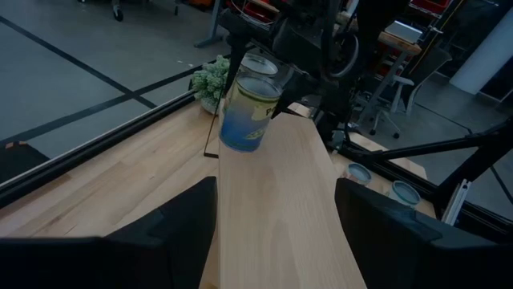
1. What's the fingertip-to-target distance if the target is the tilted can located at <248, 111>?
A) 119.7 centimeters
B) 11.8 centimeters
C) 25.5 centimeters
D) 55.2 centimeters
C) 25.5 centimeters
